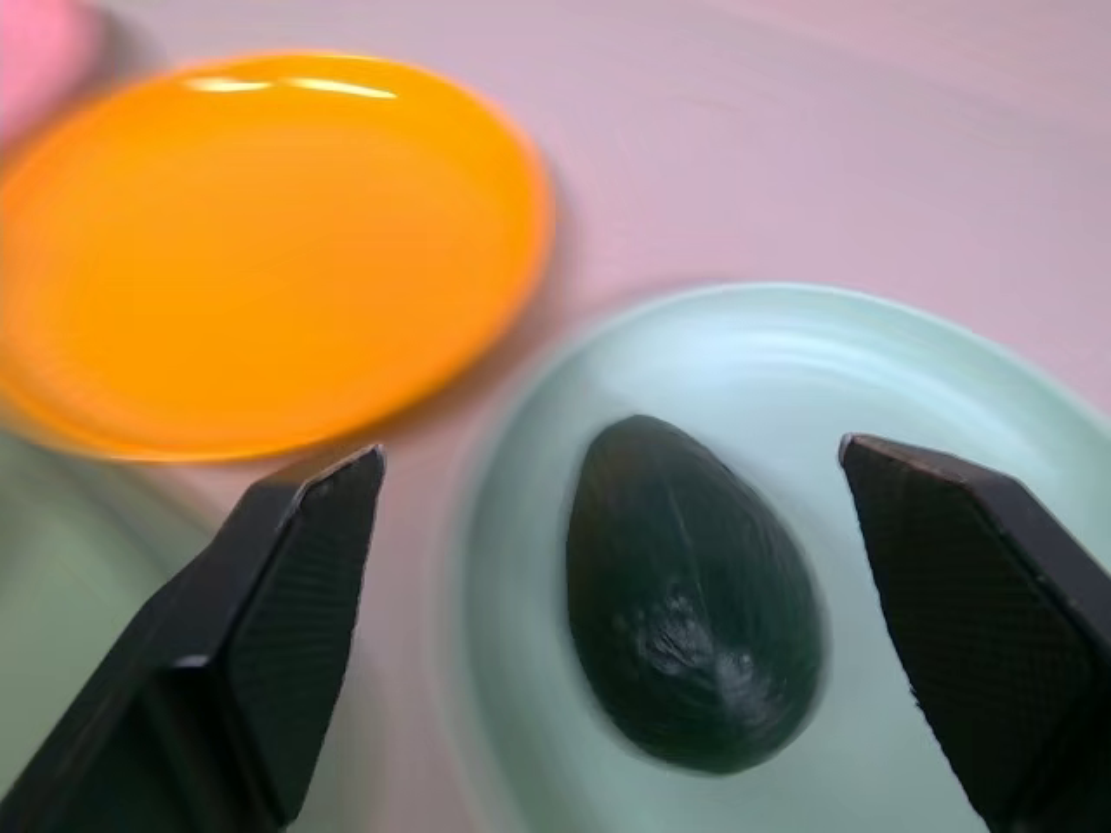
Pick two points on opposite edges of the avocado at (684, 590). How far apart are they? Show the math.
Physical size ≈ 8.4 cm
Edges: (623, 419), (747, 767)
Apparent size = √((747 - 623)² + (767 - 419)²) = 369 px
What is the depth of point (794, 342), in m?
0.22
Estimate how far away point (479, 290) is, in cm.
23.3
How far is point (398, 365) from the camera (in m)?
0.21
